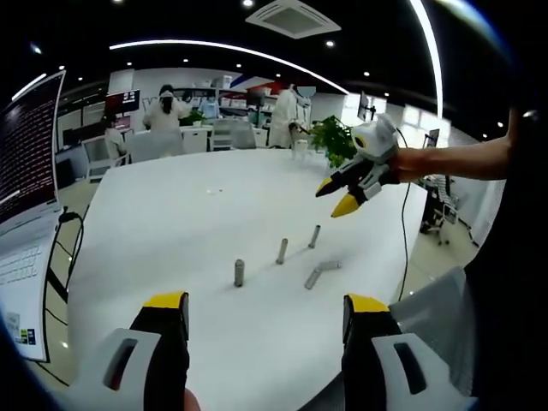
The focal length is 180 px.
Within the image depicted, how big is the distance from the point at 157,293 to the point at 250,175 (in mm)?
630

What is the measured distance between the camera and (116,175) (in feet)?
2.151

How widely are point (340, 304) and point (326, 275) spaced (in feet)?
0.238

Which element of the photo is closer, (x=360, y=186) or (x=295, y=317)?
(x=295, y=317)

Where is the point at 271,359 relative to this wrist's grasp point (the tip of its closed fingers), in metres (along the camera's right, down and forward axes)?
(0.000, 0.139, 0.072)

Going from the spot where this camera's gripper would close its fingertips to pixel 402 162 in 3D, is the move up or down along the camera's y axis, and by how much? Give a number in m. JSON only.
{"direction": "up", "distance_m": 0.151}

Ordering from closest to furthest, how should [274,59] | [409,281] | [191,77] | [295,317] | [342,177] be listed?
[295,317], [342,177], [409,281], [274,59], [191,77]

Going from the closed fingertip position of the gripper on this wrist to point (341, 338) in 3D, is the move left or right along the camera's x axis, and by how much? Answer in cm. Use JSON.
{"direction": "right", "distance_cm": 10.9}

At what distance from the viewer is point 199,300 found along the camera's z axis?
0.827 feet

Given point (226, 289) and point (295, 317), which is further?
point (226, 289)

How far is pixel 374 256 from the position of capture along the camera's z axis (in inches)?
15.78

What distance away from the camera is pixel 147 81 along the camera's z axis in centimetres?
342.4

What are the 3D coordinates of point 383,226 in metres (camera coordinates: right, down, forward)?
(0.398, 0.045, 0.543)

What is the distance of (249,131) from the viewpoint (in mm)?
2612

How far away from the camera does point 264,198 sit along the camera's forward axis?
59.9 centimetres

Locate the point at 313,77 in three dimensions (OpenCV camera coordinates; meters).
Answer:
(1.469, -4.501, 4.616)

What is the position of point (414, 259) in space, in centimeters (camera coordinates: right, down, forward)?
(176.3, 56.1, 161.7)

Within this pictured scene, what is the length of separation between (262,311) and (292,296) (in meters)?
0.060

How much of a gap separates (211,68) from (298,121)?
4.978 m

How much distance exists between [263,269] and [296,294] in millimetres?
82

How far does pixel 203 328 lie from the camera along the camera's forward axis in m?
0.213

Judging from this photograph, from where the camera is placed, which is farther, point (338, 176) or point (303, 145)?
point (303, 145)

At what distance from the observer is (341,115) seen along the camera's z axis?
16.892 feet

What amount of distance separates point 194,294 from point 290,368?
189mm

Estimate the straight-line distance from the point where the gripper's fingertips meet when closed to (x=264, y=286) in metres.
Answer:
0.197

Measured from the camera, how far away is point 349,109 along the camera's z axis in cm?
489.0

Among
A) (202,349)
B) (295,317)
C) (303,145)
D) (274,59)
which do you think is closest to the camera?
(202,349)
